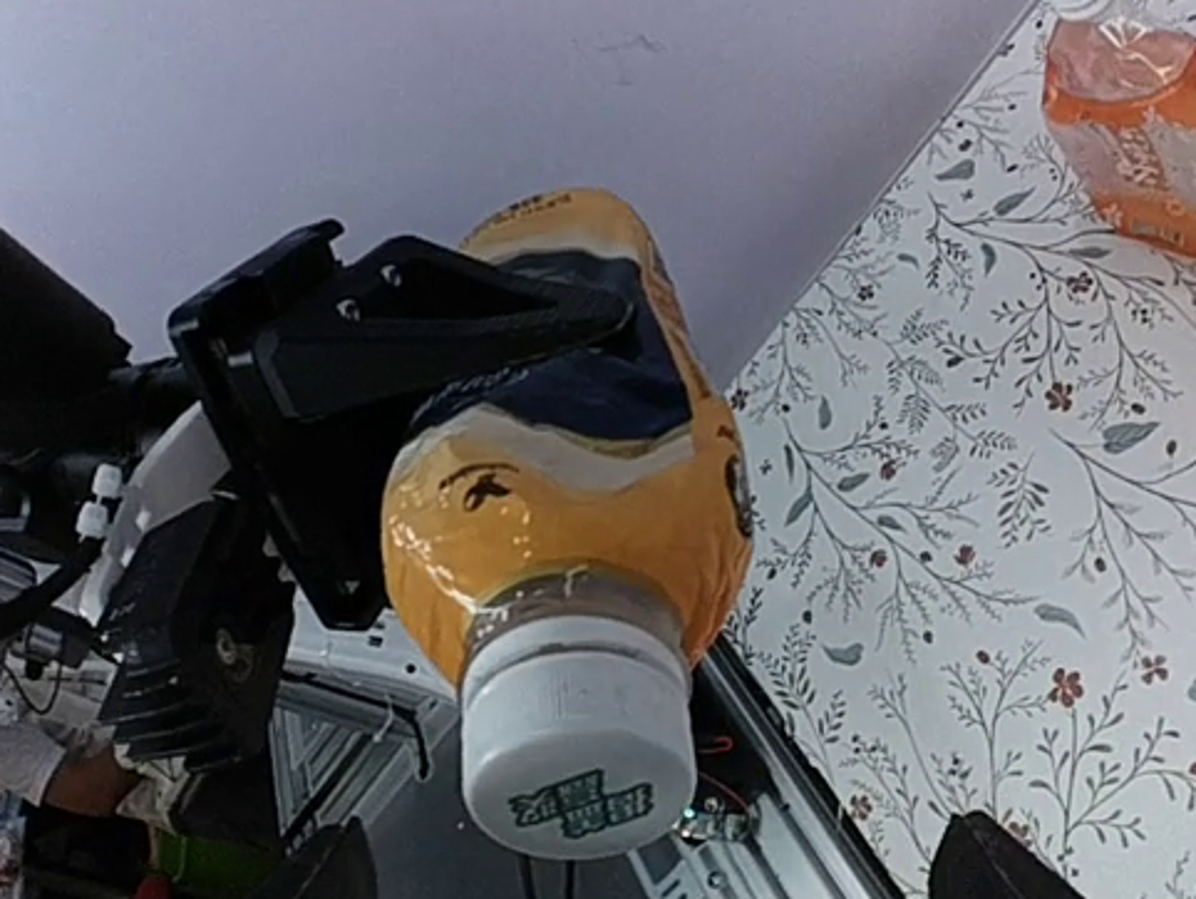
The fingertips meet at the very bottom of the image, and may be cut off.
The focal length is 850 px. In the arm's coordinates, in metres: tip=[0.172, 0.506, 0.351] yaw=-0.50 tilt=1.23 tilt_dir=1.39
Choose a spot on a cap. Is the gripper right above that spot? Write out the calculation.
Cap: pixel (576, 756)
Spot straight below the gripper: (1161, 893)
Offset right in the picture ≈ -0.001 m
Offset up in the picture ≈ 0.013 m
Picture right, in the arm's axes = (cos(yaw), sin(yaw)) = (cos(-0.50), sin(-0.50)) = (0.878, -0.479)
Picture up, in the arm's axes = (-sin(yaw), cos(yaw)) = (0.479, 0.878)
Move = offset right × picture right + offset up × picture up = -0.001 × (0.878, -0.479) + 0.013 × (0.479, 0.878) = (0.005, 0.012) m
Target = tip + move = (0.172, 0.506) + (0.005, 0.012) = (0.177, 0.518) m
Distance to move = √(0.005² + 0.012²) = 0.013 m
Lined up (within 0.02 m)? 0.013 < 0.02, so yes
